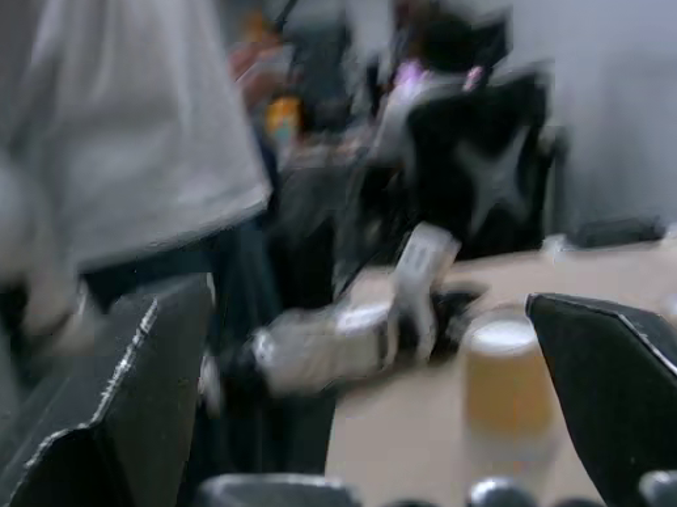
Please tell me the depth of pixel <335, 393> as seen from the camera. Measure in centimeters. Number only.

47

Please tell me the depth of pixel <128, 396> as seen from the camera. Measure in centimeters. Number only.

6

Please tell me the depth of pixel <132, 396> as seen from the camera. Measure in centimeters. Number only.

6

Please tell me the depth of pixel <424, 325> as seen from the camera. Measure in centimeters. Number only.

49

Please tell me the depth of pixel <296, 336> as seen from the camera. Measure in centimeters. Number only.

48

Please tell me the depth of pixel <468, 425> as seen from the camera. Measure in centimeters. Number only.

41

